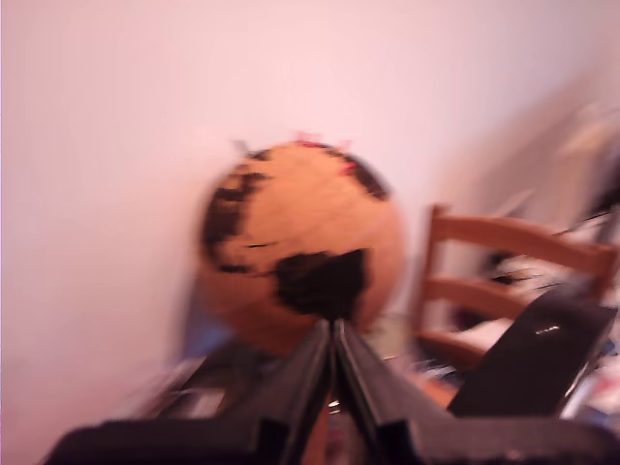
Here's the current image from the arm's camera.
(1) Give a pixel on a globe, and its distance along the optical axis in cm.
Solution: x=302, y=243, 42.2 centimeters
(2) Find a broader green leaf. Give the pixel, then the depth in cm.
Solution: not in view
